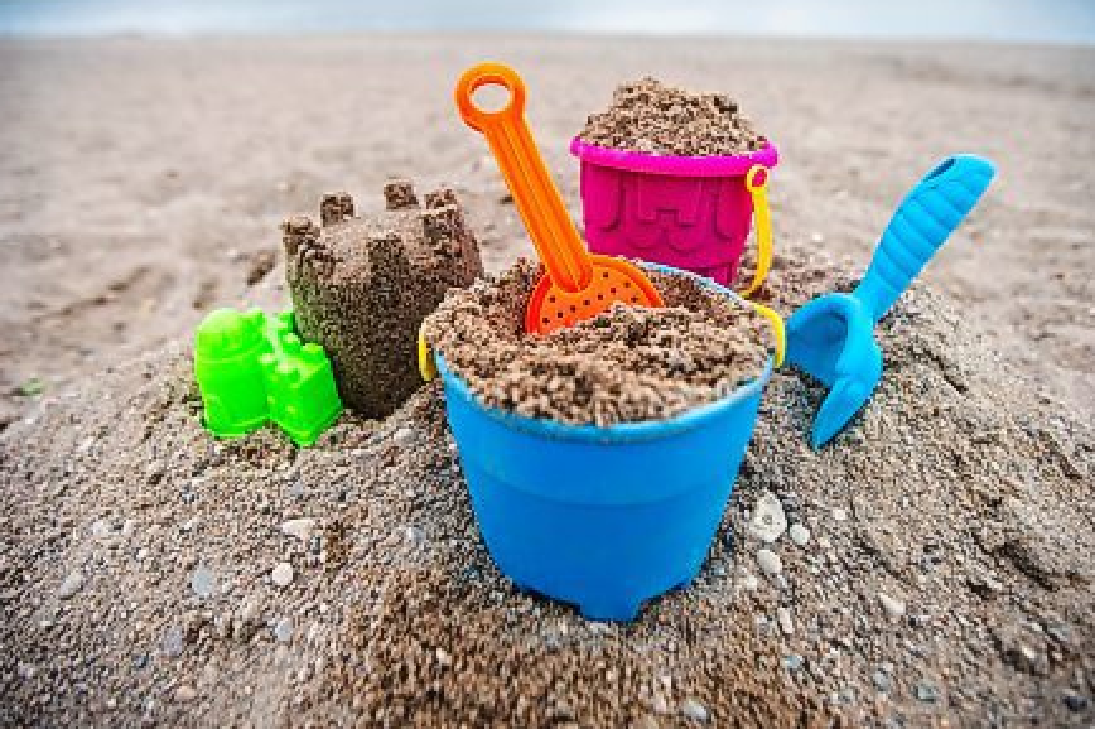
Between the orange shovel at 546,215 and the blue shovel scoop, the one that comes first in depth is the orange shovel.
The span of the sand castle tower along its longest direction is 13 cm.
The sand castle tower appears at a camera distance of 43 cm.
